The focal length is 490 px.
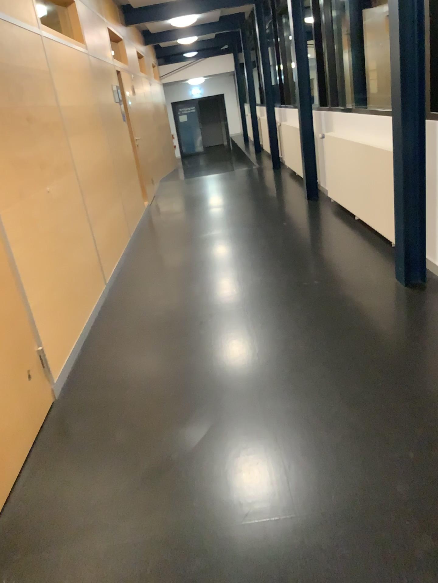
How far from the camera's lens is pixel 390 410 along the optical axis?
2180 millimetres

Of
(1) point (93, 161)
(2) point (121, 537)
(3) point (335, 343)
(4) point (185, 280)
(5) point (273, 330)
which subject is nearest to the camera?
(2) point (121, 537)

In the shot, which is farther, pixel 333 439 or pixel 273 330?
pixel 273 330

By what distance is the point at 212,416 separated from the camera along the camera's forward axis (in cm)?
235

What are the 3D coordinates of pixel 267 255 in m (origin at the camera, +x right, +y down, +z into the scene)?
(0.45, -0.28, 4.49)

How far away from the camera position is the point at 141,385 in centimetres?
272

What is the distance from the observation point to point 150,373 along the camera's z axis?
9.27 feet

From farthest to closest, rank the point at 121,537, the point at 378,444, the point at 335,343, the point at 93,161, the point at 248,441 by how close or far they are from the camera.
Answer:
the point at 93,161 → the point at 335,343 → the point at 248,441 → the point at 378,444 → the point at 121,537

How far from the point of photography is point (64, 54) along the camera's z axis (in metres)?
4.06

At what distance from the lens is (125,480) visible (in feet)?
6.68

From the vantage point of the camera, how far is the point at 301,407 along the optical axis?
7.57 ft

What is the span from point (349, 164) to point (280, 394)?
9.96ft

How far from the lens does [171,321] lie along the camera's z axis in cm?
348

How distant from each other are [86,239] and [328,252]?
80.8 inches

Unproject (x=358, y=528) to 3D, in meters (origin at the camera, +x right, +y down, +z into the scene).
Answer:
(0.47, 0.82, 1.64)

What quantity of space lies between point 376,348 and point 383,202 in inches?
73.0

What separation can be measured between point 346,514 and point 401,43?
2.70 metres

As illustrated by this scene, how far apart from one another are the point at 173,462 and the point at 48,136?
2.41 metres

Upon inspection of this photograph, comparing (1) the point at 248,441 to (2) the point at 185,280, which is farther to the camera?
(2) the point at 185,280

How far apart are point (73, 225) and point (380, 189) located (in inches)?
99.6

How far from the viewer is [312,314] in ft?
10.5

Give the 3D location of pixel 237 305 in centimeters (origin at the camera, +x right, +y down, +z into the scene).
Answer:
(14, 15, 355)

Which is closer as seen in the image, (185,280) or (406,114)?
(406,114)
